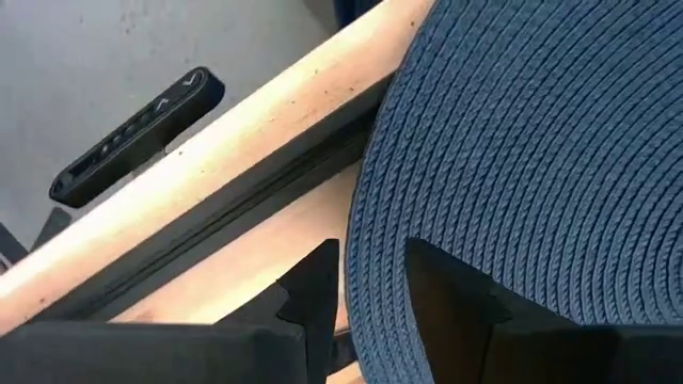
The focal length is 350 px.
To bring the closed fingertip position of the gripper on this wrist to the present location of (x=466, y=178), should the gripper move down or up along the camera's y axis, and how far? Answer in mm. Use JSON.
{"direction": "up", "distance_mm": 25}

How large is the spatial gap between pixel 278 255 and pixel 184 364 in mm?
123

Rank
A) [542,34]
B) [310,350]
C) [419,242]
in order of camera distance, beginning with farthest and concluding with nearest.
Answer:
[542,34] > [419,242] > [310,350]

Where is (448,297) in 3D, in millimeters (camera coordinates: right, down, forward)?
(22, 21, 72)

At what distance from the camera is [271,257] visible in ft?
0.52

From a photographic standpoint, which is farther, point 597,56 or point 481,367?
point 597,56

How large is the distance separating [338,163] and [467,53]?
0.204 ft

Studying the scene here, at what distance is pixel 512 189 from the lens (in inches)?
5.32

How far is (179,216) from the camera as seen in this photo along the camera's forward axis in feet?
0.45

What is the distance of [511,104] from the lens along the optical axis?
0.13 m

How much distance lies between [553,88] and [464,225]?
6.1 cm

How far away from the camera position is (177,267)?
0.16m

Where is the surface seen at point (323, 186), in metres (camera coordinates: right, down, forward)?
(-0.009, -0.004, 0.147)

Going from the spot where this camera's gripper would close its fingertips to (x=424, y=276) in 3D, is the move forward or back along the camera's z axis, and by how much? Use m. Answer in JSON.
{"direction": "back", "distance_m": 0.023}

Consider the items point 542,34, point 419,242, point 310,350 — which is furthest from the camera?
point 542,34

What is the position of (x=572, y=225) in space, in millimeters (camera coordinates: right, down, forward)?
(94, 12, 141)

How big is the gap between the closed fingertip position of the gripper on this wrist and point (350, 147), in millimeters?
46

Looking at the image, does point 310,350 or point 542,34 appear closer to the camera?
point 310,350

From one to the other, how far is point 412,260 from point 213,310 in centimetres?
11.2

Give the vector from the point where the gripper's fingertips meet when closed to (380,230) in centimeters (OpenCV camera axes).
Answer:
(0.3, -0.6, 2.0)

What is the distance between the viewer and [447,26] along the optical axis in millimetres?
119

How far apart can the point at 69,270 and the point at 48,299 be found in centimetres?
1.8

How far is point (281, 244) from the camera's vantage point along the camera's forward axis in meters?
0.15

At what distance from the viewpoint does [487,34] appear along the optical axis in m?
0.12

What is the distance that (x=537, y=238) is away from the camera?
139 mm

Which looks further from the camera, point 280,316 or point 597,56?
point 597,56

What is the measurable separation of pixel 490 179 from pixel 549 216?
30 mm
